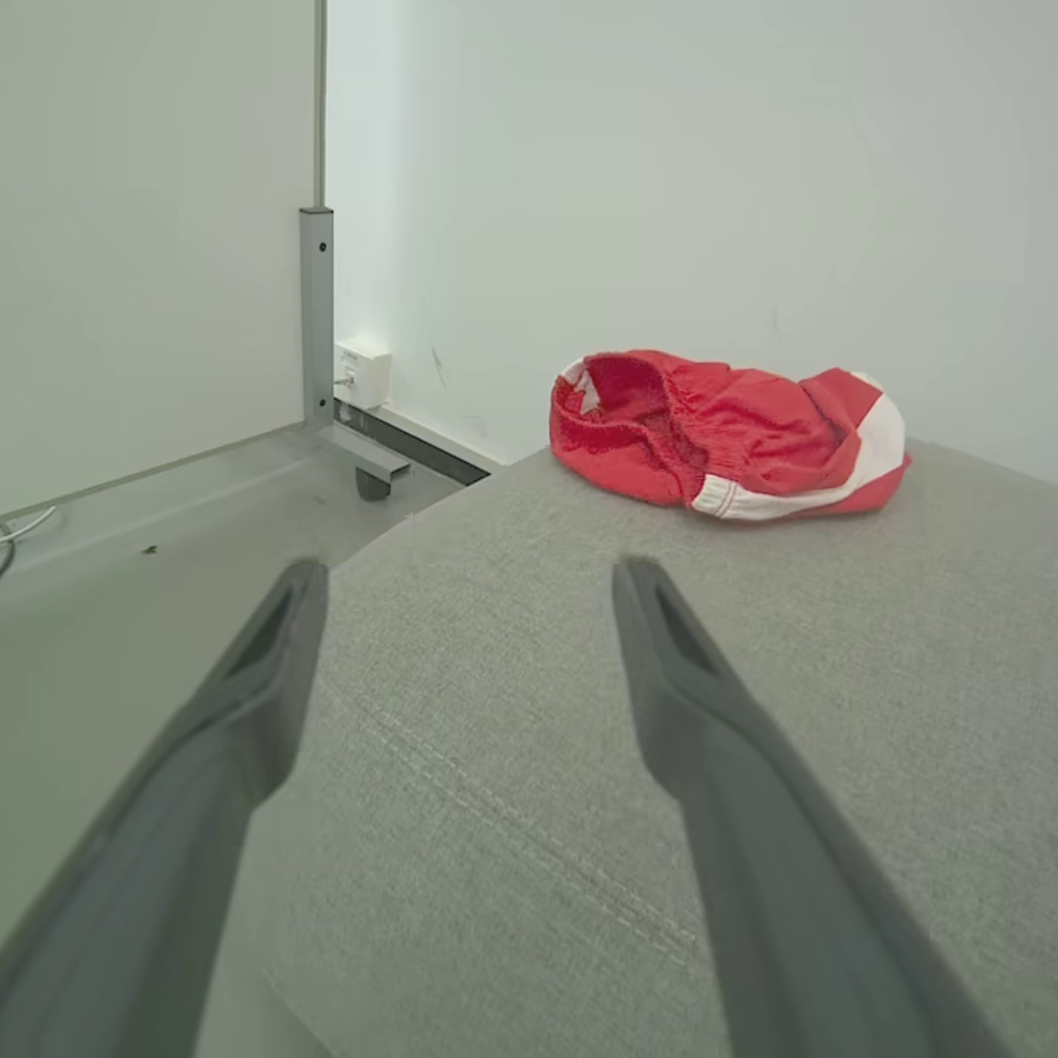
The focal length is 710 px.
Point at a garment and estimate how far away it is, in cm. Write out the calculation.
Location: (726, 435)
Opposite edges: (548, 422), (906, 456)
Size in the image = √((906 - 548)² + (456 - 422)²) = 360 px
Actual size ≈ 21.4 cm
Depth = focal length × actual size / size in the image = 710 × 21.4 / 360 = 42.2 cm
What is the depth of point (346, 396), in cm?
115.0
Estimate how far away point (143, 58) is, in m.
0.684
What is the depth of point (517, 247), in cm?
89.8
